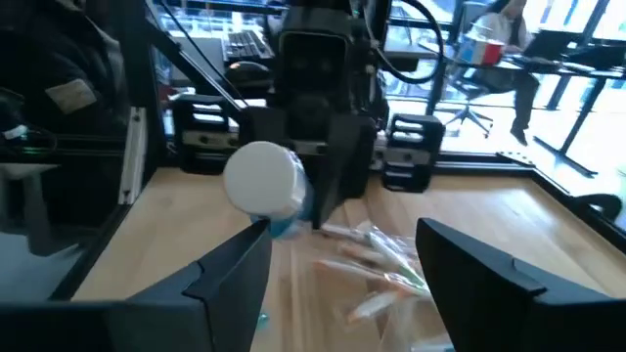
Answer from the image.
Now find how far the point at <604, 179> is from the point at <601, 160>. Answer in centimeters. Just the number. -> 40.2
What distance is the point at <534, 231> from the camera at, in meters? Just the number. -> 0.492
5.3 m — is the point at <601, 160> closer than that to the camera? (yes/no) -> Yes.
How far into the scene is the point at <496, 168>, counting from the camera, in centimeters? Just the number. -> 63.3
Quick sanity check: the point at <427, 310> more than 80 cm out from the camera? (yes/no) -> No.
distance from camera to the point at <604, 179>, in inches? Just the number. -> 102.7
